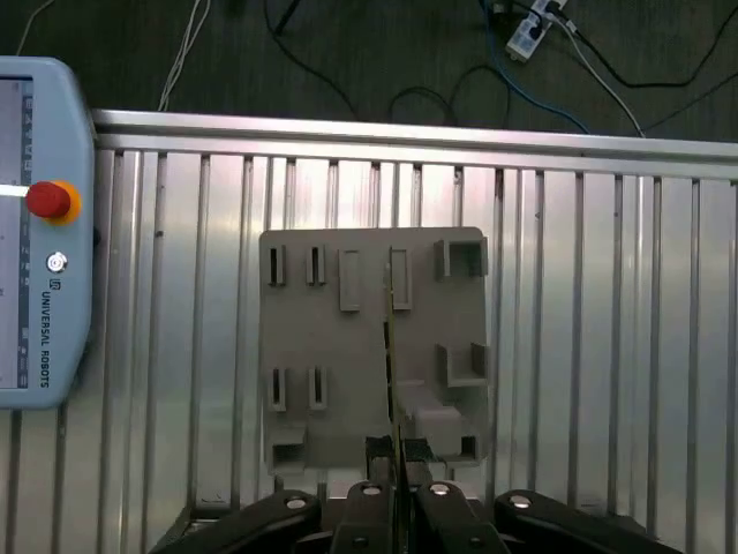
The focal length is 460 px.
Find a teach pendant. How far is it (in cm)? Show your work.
Pixel: (40, 231)
Endpoints: (47, 59), (47, 406)
Apparent size = 406 - 59 = 347 px
Physical size: about 29.0 cm
Depth = focal length * physical size / apparent size = 460 * 29.0 / 347 = 38.4 cm
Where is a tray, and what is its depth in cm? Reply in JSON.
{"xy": [301, 335], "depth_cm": 41.8}
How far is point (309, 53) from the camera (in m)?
1.271
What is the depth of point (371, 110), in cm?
127.5
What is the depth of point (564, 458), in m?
0.434
